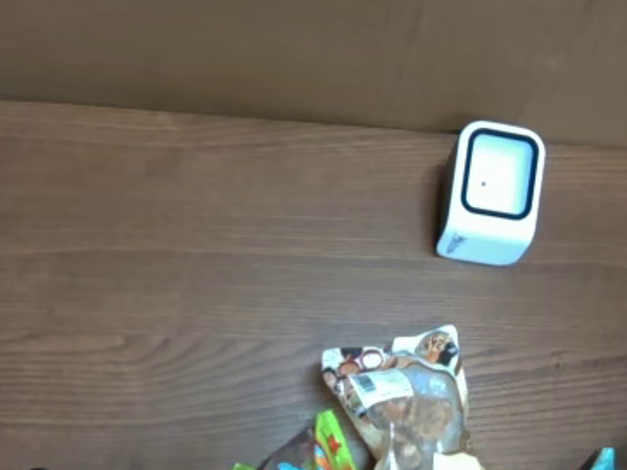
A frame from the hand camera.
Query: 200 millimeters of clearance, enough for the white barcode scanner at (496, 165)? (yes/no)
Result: Yes.
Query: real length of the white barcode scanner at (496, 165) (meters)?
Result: About 0.139 meters.
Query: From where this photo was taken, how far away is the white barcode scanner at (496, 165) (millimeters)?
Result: About 551 millimeters.
